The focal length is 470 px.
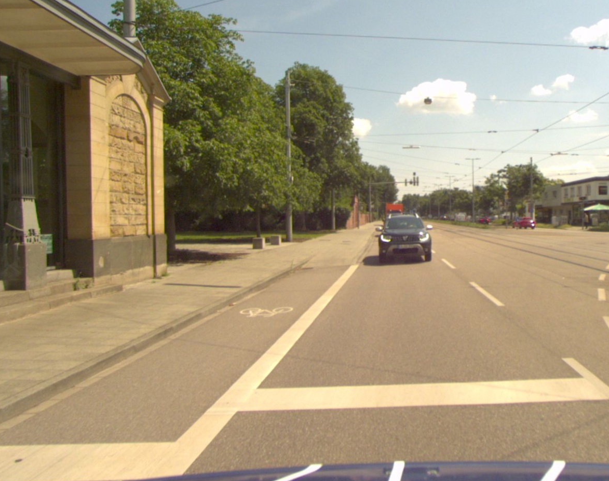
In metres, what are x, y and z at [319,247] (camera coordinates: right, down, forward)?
(1.01, 0.35, 24.80)

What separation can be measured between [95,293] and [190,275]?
3964 millimetres

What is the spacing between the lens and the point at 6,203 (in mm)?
8469

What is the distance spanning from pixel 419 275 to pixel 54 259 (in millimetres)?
8375

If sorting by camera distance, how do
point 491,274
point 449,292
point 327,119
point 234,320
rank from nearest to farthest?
point 234,320 → point 449,292 → point 491,274 → point 327,119

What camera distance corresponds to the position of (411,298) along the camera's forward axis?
9.45 metres

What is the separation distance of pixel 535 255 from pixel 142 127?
14.4 metres

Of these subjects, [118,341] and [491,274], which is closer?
[118,341]

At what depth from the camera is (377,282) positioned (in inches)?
479

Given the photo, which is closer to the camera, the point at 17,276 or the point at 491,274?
the point at 17,276

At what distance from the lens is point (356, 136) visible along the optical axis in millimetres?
42935

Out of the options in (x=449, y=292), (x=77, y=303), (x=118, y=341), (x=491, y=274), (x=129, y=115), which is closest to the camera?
(x=118, y=341)

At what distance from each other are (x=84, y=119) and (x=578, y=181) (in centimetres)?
7287

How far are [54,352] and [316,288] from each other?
6.17 meters

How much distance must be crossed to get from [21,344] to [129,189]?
512 centimetres

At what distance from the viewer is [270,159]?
1795 centimetres

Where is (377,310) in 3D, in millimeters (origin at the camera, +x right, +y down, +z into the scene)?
(1372, 1253, 8379)

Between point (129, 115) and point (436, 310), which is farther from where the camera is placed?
point (129, 115)

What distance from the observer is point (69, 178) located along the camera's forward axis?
995 cm

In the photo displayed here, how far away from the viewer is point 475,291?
9.67m

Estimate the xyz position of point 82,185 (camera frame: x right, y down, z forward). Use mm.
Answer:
(-3982, -1046, 9910)

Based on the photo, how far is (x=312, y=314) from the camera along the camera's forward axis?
8.52 m

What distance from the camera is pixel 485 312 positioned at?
7.55 metres
